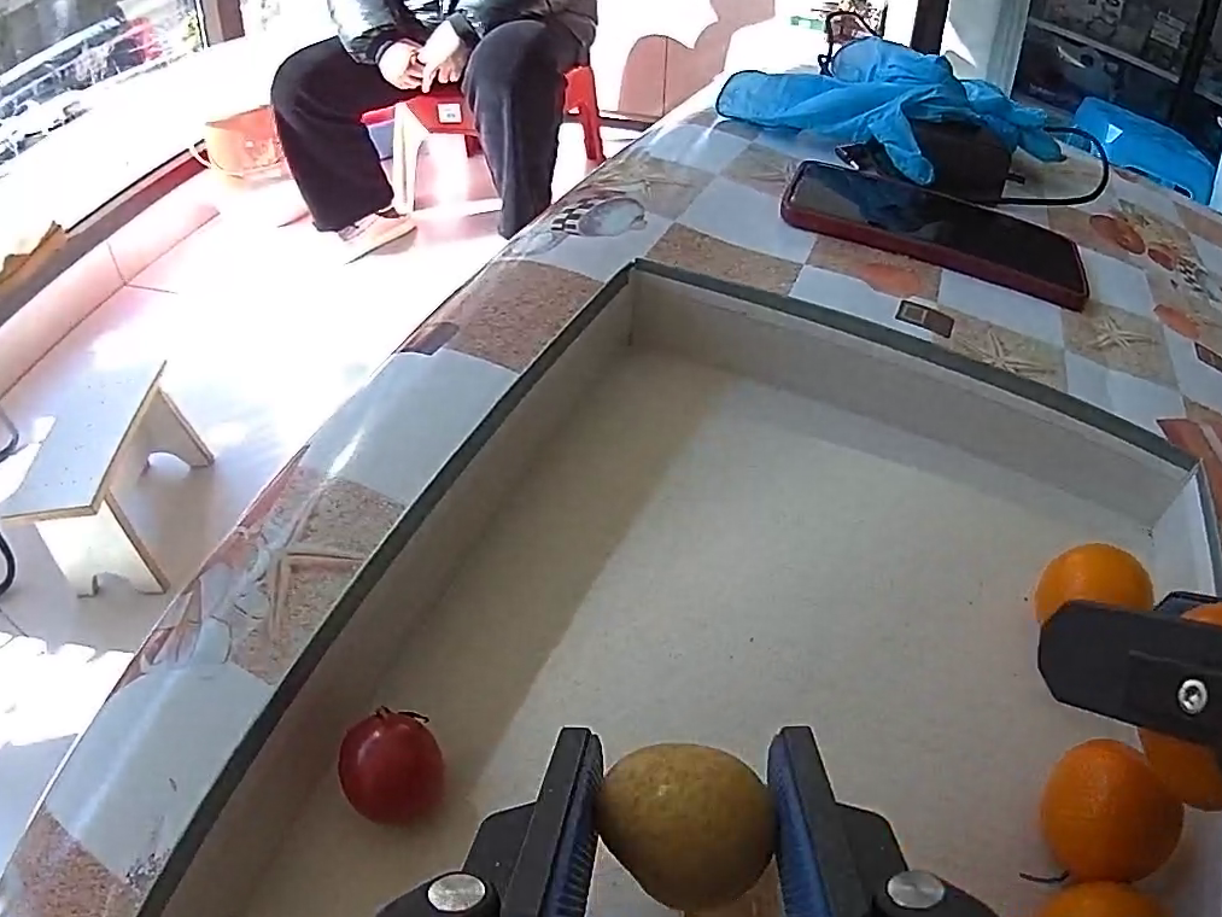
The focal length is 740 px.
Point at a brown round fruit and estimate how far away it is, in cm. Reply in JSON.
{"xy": [683, 811], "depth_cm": 10.1}
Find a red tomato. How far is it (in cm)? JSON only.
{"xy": [387, 757], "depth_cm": 13.8}
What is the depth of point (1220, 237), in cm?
42.7
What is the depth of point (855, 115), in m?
0.368
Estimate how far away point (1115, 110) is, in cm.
113.1
